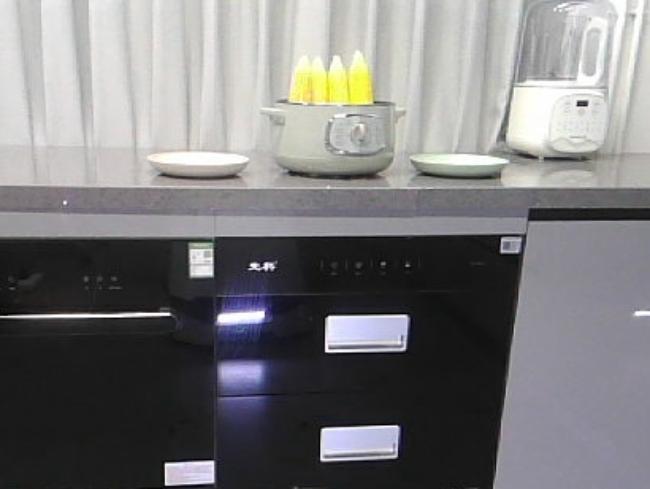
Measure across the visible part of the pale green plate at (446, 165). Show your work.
Physical size ≈ 18.2 cm
Edges: (412, 165), (506, 165)
Size in the image = 506 - 412 = 94 px
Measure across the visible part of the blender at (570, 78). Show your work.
Physical size ≈ 23.1 cm
Edges: (516, 71), (610, 84)
Size in the image = sqrt((610 - 516)^2 + (84 - 71)^2) = 95 px
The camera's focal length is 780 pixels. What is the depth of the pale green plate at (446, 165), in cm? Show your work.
Depth = focal length * physical size / size in the image = 780 * 18.2 / 94 = 151.0 cm
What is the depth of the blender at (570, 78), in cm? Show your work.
Depth = focal length * physical size / size in the image = 780 * 23.1 / 95 = 189.7 cm
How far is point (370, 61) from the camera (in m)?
1.934
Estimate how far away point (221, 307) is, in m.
1.454
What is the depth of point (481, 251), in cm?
148.7
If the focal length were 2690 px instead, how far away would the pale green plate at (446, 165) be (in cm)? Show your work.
Depth = focal length * physical size / size in the image = 2690 * 18.2 / 94 = 520.8 cm
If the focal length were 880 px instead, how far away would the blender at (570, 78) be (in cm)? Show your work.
Depth = focal length * physical size / size in the image = 880 * 23.1 / 95 = 214.0 cm
